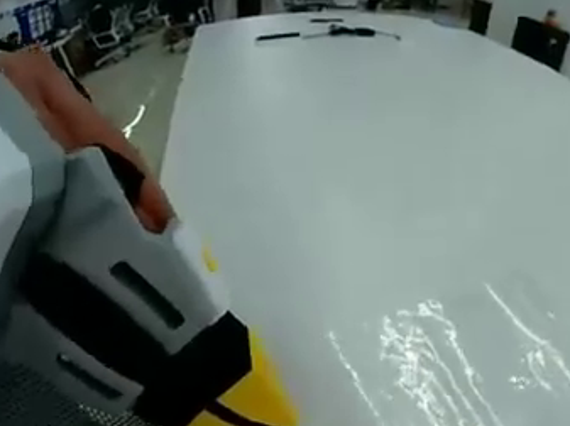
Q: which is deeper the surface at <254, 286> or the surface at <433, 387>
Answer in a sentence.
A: The surface at <254, 286> is more distant.
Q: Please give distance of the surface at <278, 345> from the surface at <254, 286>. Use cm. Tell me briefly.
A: roughly 5.3cm
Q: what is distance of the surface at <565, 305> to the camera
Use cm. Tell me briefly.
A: About 21.5cm.
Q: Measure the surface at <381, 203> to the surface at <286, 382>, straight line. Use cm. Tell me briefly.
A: About 19.0cm apart.
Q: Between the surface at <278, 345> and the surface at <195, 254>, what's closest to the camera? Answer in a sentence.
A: I'd say the surface at <195, 254>.
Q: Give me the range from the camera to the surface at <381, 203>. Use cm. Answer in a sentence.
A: The depth is 32.1cm.
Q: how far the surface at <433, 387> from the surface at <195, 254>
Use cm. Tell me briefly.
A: Straight line: 16.8cm.
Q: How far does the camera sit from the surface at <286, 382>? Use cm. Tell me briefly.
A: Somewhere near 19.6cm.
